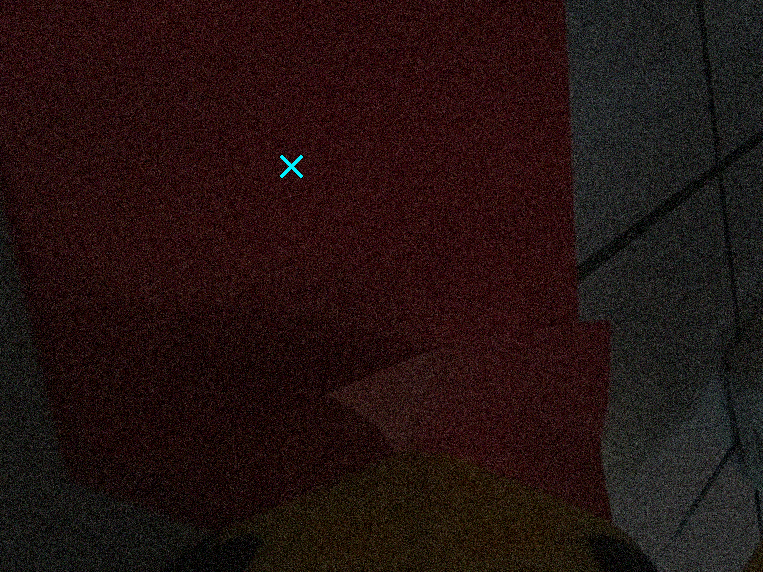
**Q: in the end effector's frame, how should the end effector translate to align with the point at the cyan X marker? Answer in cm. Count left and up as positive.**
(+1.8, +5.4)

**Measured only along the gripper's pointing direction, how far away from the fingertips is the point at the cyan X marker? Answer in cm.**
0.7

